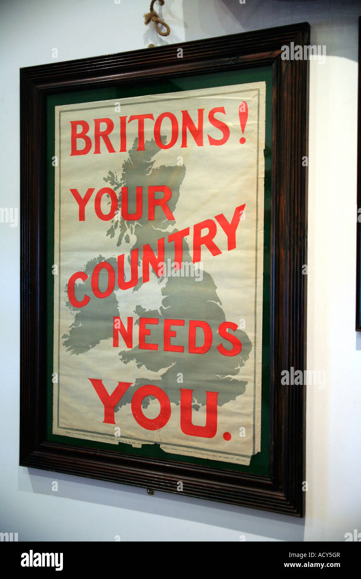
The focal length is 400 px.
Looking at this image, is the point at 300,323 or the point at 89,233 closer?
the point at 300,323

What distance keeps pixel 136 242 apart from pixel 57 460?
2.50 ft

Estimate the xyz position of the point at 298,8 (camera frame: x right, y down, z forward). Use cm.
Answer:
(32, -77, 109)

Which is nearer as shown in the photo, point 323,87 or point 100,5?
point 323,87

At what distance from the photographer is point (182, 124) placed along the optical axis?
1.19 metres

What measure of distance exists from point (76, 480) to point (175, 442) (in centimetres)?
40

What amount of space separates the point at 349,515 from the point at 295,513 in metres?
0.15

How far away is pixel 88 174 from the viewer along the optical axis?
129 centimetres

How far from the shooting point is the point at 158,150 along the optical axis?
1211mm

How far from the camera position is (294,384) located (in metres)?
1.09

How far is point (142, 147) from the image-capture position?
4.03 feet

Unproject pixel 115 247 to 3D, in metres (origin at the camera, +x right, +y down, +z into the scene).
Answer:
(-0.20, -0.13, 1.26)

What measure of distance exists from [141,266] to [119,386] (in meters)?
0.38

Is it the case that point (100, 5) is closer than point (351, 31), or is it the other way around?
point (351, 31)

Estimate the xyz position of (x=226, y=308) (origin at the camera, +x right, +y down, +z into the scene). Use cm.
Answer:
(13, 6, 115)

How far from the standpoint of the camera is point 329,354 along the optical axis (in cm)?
110

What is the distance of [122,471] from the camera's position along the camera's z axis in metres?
1.24

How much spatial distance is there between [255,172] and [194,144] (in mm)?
203

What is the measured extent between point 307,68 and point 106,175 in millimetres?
647

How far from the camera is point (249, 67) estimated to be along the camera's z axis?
1.12 m

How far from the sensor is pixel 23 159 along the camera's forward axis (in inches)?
54.1
